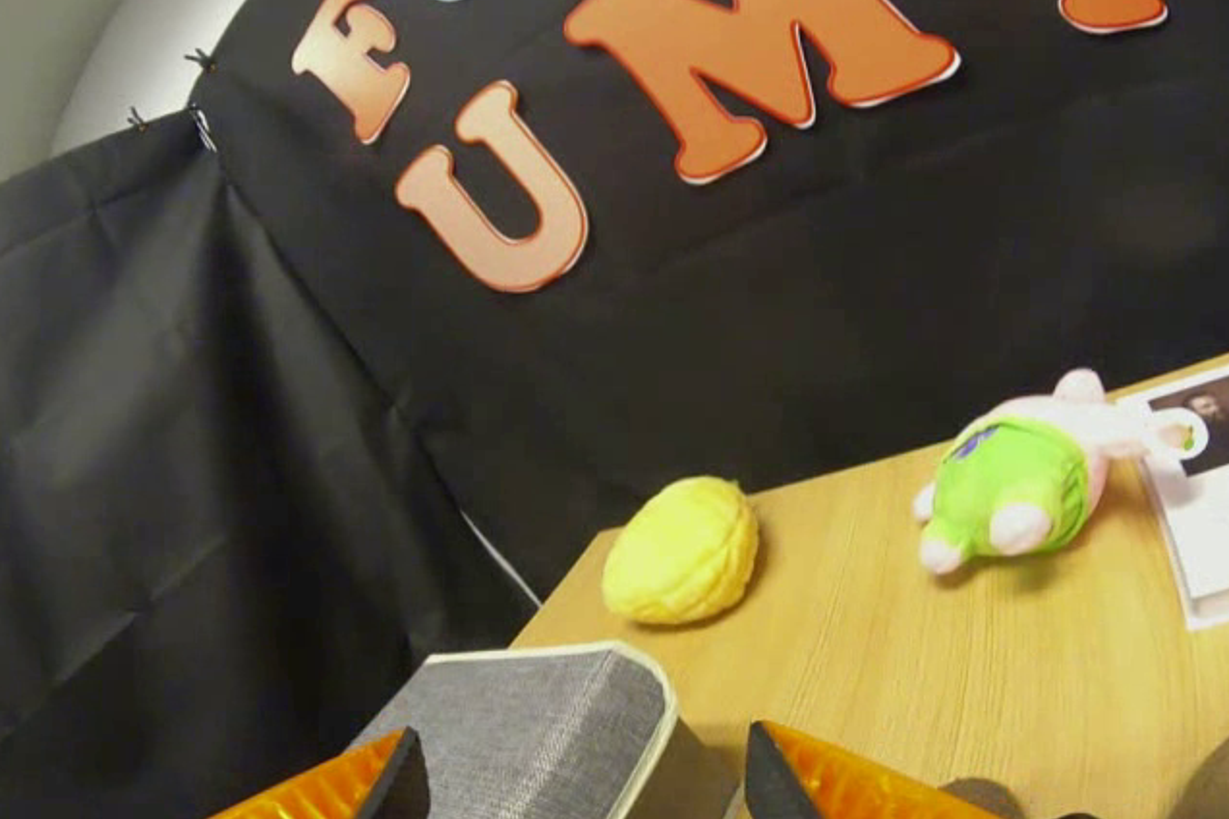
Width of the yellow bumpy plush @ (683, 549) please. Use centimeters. Maybe 14 cm.
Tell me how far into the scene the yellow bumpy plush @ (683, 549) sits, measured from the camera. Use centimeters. Somewhere near 57 cm.
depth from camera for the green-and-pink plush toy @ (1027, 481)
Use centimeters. 33 cm.
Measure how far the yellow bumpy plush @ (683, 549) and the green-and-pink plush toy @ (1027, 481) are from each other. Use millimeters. Roughly 315 mm.
